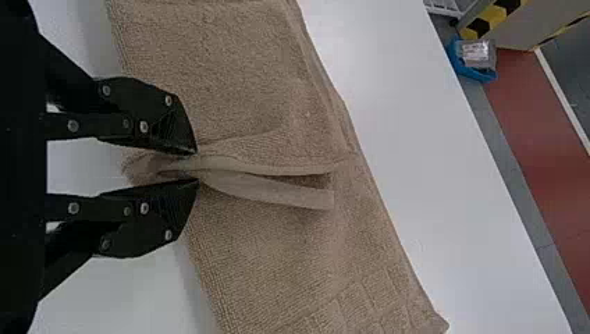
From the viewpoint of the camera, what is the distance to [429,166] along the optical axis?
32.9 cm

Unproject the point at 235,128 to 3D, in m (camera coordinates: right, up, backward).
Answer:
(-0.051, 0.030, -0.244)

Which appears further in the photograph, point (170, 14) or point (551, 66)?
point (551, 66)

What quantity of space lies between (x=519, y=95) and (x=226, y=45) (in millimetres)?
2381

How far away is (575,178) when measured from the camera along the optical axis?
6.313 ft

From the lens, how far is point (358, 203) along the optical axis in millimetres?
268

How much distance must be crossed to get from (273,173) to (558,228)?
2.095 m

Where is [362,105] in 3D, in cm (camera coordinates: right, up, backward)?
(6.7, 6.5, -32.2)

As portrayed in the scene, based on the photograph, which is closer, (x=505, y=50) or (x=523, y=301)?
(x=523, y=301)

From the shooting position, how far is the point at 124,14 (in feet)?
0.797

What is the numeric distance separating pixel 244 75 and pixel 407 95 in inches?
7.77

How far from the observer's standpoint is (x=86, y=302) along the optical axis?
0.180m

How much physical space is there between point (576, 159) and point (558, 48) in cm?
114.7

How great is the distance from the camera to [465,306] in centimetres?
28.2

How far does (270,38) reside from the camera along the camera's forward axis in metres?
0.286

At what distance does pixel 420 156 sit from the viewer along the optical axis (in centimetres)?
33.0

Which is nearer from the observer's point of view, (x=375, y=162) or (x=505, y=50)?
(x=375, y=162)

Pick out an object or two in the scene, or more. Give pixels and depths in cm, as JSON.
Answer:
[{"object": "towel", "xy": [242, 84], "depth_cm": 26.1}]
